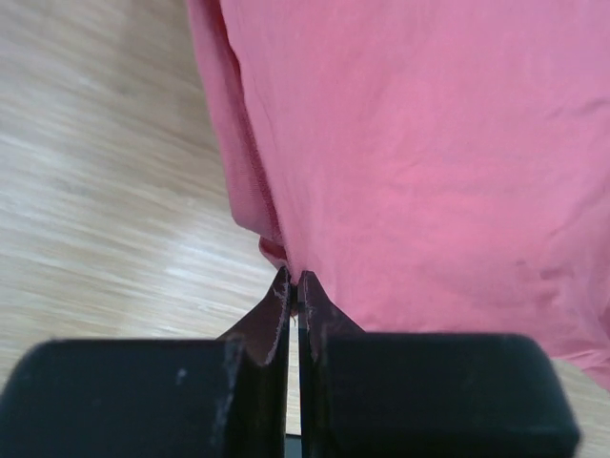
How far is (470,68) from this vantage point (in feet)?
0.88

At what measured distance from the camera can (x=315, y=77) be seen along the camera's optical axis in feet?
0.81

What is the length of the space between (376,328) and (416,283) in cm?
5.1

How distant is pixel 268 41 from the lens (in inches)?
9.09

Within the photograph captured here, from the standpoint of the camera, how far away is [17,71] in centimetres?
20.9

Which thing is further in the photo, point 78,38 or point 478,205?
point 478,205

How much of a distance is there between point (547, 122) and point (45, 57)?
1.168ft

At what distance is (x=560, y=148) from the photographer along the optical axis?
31.2 cm

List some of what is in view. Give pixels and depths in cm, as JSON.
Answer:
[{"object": "cloth", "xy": [409, 161], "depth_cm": 28.5}]

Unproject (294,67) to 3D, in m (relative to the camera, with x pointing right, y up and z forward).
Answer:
(-0.008, 0.106, 0.241)

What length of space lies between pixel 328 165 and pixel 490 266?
18.2 centimetres

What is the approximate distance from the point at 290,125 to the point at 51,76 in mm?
143

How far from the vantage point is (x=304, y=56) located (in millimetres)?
240

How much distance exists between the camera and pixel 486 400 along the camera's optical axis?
31mm

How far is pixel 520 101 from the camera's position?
0.29m

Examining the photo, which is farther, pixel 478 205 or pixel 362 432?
pixel 478 205

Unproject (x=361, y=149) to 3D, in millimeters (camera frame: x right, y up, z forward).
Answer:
(41, 60, 273)

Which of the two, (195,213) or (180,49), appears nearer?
(180,49)
